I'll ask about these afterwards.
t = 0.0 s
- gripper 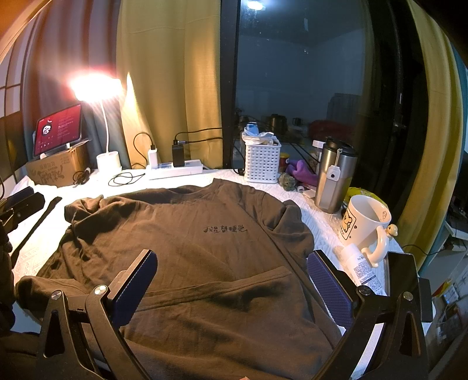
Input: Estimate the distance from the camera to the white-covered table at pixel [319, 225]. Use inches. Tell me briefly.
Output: Roughly 14.2 inches from the viewpoint.
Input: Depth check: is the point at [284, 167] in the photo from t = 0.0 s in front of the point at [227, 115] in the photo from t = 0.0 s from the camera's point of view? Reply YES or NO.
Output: NO
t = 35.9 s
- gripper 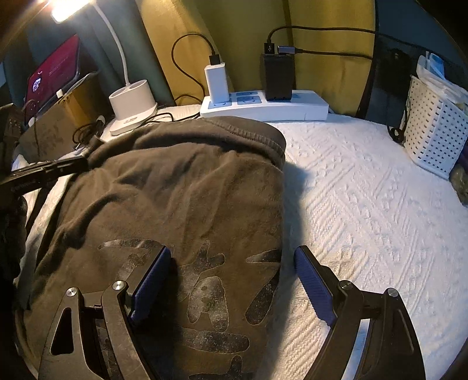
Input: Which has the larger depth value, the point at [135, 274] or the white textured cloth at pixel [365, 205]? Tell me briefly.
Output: Probably the white textured cloth at pixel [365, 205].
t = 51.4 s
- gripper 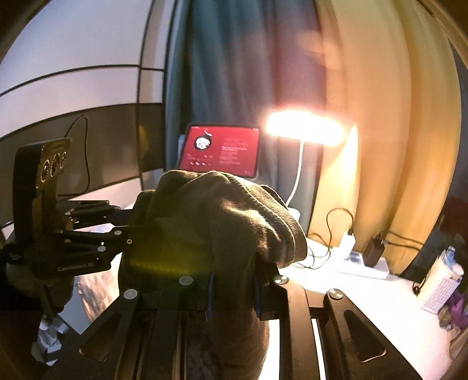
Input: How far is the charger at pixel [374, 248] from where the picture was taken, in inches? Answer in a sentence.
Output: The depth is 13.0 inches.
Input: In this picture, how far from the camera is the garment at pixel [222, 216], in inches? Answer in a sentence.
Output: I'd say 4.2 inches.
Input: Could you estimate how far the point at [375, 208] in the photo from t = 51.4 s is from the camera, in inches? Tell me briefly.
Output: 13.6 inches, roughly.
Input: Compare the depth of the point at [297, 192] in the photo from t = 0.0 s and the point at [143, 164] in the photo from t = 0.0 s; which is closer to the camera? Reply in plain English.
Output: The point at [297, 192] in the photo from t = 0.0 s, it seems.
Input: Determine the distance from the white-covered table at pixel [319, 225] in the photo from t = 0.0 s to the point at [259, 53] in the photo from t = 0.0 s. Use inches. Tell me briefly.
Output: roughly 25.3 inches
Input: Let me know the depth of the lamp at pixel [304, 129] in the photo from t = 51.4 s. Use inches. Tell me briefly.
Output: Roughly 13.8 inches from the viewpoint.
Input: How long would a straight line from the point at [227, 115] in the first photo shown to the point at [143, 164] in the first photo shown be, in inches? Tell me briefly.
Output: Looks like 14.0 inches.
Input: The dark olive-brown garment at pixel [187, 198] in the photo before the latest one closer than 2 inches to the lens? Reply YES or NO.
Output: NO
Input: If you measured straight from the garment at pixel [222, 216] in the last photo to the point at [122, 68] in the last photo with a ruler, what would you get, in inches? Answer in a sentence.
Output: They're about 24.2 inches apart.
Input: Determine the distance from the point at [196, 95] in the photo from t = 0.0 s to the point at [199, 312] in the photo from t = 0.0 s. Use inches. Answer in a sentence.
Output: They're about 21.0 inches apart.
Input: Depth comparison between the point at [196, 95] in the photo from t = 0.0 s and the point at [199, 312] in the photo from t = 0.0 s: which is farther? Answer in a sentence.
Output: The point at [196, 95] in the photo from t = 0.0 s lies farther out.
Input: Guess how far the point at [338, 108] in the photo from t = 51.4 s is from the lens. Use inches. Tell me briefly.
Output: Roughly 12.0 inches from the viewpoint.
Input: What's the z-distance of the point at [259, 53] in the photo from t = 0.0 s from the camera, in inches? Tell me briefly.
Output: Approximately 20.4 inches.
